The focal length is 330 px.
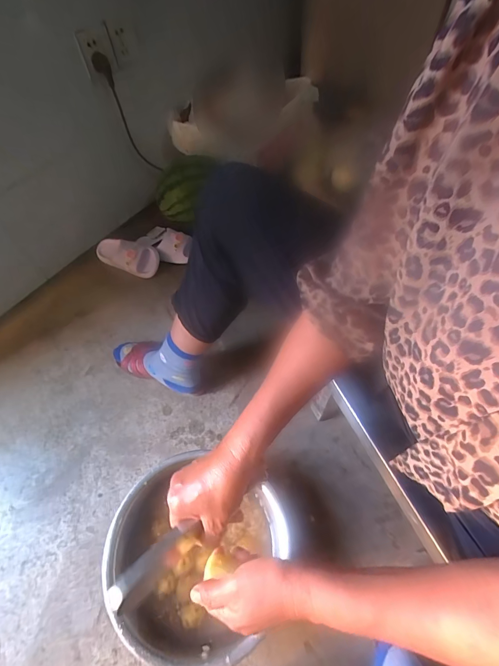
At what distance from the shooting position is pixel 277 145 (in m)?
1.140

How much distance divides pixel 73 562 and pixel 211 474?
18.53 inches

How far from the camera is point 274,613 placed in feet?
0.923

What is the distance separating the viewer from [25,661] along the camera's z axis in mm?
524

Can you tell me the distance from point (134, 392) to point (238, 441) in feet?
1.659

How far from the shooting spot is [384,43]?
108.6 centimetres

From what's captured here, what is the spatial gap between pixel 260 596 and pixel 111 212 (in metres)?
1.061

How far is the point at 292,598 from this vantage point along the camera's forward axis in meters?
0.277

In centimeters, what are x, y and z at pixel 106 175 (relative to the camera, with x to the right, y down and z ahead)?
(-40.8, -44.8, 92.6)

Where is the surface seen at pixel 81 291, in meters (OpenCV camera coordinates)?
(-0.463, -0.115, 0.896)

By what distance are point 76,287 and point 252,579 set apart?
33.68 inches

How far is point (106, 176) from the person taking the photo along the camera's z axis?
0.929m

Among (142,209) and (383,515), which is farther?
(142,209)

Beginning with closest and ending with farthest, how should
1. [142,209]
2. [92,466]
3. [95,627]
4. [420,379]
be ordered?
[420,379] → [95,627] → [92,466] → [142,209]

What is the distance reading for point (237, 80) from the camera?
3.343 feet

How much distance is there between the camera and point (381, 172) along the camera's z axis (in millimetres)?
241

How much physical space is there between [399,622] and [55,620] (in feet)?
1.959

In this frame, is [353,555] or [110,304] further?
[110,304]

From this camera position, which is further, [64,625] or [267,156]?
[267,156]

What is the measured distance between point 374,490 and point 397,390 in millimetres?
416

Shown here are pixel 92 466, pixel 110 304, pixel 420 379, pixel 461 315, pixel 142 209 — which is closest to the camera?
pixel 461 315

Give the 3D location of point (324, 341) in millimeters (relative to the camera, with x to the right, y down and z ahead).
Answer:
(81, 9, 352)

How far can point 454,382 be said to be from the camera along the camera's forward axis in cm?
23.7
